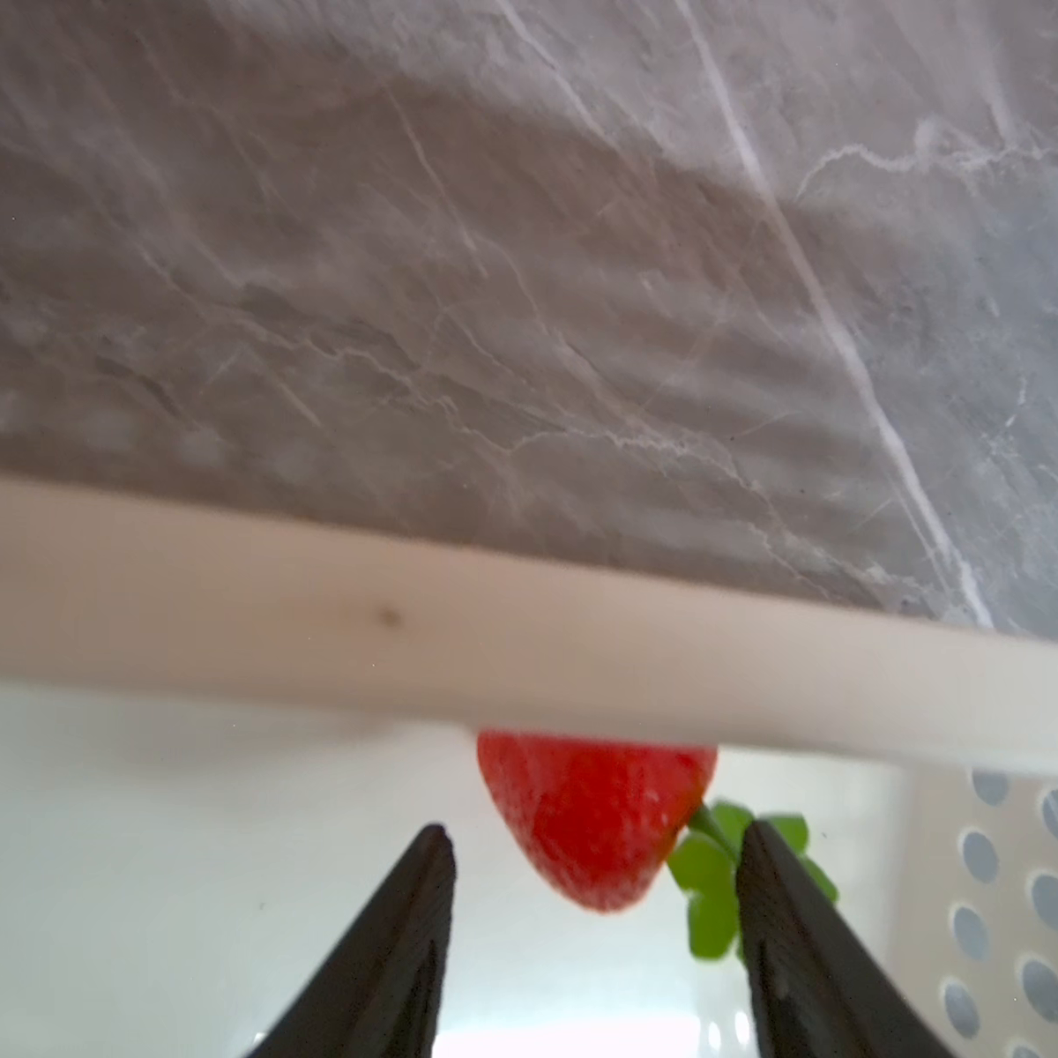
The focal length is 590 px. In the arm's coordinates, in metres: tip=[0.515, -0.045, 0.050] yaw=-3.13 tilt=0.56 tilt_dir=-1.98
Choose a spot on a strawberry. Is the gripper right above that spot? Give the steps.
Strawberry: at (598, 815)
Where the gripper would land: (604, 855)
Offset right in the image: about -0.002 m
Offset up in the image: about 0.006 m
Image right, in the arm's axes = (cos(yaw), sin(yaw)) = (cos(-3.13), sin(-3.13)) = (-1.000, -0.012)
Image up, in the arm's axes = (-sin(yaw), cos(yaw)) = (0.012, -1.000)
Move = offset right * image right + offset up * image up = -0.002 * (-1.000, -0.012) + 0.006 * (0.012, -1.000) = (0.002, -0.006) m
New position = tip + move = (0.515, -0.045) + (0.002, -0.006) = (0.517, -0.051) m
Length of the move = sqrt(0.002^2 + (-0.006)^2) = 0.006 m
Lined up (within 0.02 m)? 0.006 < 0.02, so yes
